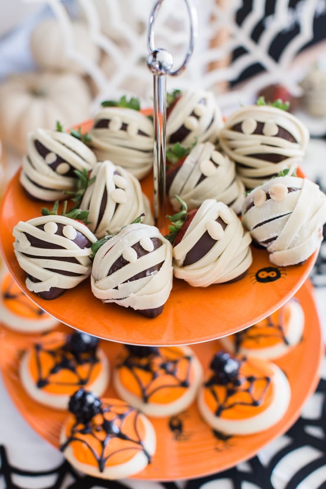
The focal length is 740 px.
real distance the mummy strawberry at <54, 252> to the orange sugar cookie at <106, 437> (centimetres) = 13.2
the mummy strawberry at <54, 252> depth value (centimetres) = 38.6
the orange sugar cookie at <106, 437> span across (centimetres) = 5.7
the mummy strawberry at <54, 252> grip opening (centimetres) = 4.0
